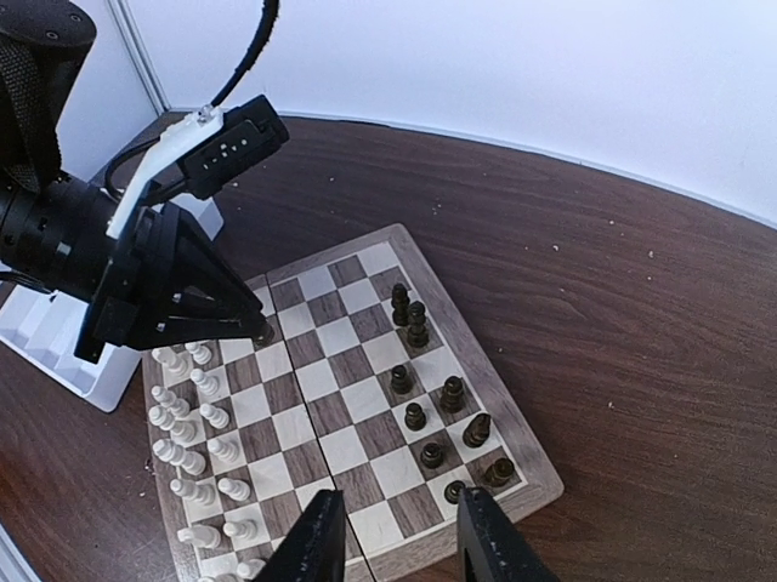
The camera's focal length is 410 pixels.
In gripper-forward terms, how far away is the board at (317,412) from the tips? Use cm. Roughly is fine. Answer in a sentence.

The gripper's remaining advance to be level with the board at (317,412) is 17 cm.

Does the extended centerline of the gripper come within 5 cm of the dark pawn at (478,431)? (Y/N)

N

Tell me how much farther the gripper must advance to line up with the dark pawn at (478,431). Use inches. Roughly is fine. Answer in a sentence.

In the gripper's forward direction, the gap from the tips to the dark pawn at (478,431) measures 5 in.

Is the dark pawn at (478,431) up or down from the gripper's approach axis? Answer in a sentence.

For pointing at the dark pawn at (478,431), the required vertical shift in the tool frame is down.

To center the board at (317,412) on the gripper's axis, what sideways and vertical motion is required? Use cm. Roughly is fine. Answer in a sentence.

The in-plane displacement from the gripper axis to the board at (317,412) amounts to 6 cm left and 12 cm down.

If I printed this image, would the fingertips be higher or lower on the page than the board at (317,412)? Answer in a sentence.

In the image, the fingertips appear lower than the board at (317,412).

